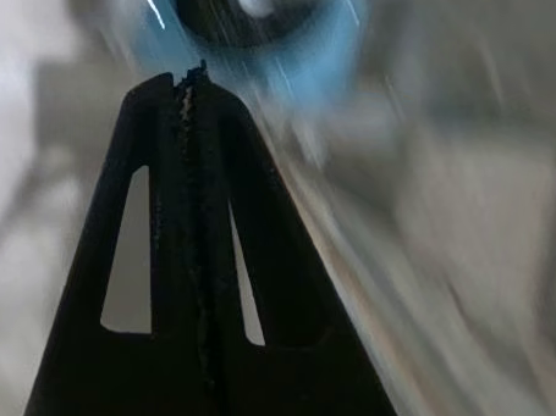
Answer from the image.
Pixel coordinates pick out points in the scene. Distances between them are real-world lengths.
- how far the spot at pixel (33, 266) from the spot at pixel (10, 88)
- 12.6 cm
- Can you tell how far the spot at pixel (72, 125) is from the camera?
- 52.1 cm
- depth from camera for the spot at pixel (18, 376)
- 54.4 cm
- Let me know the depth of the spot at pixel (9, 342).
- 53.6 cm
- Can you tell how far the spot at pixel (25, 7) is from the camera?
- 49.2 cm
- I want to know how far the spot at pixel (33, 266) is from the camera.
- 53.4 cm
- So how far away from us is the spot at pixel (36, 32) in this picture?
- 49.8 cm
